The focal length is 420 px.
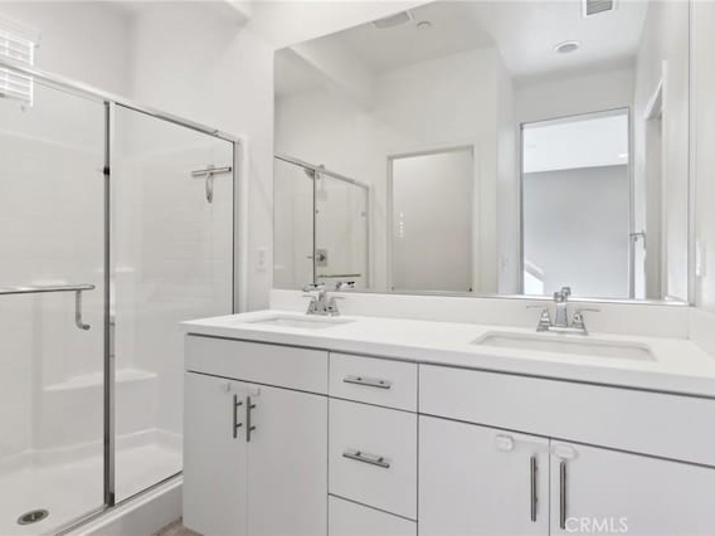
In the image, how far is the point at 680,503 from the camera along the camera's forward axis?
834mm

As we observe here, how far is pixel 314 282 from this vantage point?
2018 millimetres

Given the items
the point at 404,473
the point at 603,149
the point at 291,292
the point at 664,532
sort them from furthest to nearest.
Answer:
the point at 291,292
the point at 603,149
the point at 404,473
the point at 664,532

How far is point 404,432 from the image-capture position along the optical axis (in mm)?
1131

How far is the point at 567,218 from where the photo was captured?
56.3 inches

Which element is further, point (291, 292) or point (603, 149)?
point (291, 292)

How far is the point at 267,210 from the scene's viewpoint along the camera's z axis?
7.06 ft

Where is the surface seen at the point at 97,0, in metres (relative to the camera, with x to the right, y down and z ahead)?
(-1.49, -1.54, 2.47)

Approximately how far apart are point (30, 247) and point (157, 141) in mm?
831

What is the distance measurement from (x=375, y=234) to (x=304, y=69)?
0.89m

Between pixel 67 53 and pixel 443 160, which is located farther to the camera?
pixel 67 53

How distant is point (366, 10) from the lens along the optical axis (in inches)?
72.3

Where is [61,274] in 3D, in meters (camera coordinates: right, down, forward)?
(-1.55, 0.04, 2.25)

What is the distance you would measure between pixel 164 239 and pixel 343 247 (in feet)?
3.55

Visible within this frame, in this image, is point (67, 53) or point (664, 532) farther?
point (67, 53)

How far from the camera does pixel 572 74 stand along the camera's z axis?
145cm

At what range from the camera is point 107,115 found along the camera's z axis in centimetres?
182

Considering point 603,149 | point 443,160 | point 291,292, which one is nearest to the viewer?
point 603,149

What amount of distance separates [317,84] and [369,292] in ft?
3.30

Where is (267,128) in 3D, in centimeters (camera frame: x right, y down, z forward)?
(-45, -70, 214)

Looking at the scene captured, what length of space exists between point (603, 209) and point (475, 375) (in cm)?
77

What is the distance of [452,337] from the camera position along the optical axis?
4.17ft

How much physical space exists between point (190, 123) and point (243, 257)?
0.69 meters
